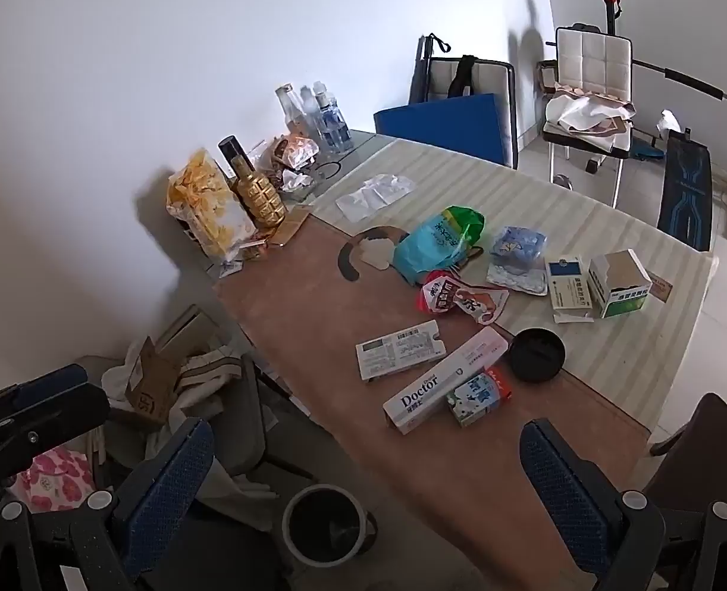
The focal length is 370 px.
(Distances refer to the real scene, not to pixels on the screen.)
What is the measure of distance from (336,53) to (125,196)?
80.5 centimetres

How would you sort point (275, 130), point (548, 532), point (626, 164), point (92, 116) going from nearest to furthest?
point (548, 532) → point (92, 116) → point (275, 130) → point (626, 164)

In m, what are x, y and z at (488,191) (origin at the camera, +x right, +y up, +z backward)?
(0.287, 0.242, -0.790)

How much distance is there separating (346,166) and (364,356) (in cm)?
64.2

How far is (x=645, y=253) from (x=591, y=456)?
1.372ft

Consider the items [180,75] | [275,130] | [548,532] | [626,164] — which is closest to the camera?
[548,532]

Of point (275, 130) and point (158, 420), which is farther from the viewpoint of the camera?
point (275, 130)

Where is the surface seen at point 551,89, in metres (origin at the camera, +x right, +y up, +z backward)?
(1.152, 1.288, -1.788)

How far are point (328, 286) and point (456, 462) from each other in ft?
1.429

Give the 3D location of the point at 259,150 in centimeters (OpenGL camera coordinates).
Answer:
(-32.3, 45.4, -105.5)

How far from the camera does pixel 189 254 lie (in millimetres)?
1055

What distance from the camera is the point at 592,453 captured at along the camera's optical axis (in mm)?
404

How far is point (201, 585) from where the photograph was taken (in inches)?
25.50

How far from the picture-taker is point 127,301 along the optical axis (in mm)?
963

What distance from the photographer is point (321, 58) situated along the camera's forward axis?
3.339ft

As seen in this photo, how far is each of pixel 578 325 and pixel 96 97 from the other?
116.8 centimetres

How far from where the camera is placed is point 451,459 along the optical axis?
0.474 m

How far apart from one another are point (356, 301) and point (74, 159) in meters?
0.817

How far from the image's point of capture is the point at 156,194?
896 mm

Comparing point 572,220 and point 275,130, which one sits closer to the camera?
point 572,220

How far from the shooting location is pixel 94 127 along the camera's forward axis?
2.219 ft

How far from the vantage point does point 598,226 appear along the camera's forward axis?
2.080 ft

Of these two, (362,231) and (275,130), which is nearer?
(362,231)
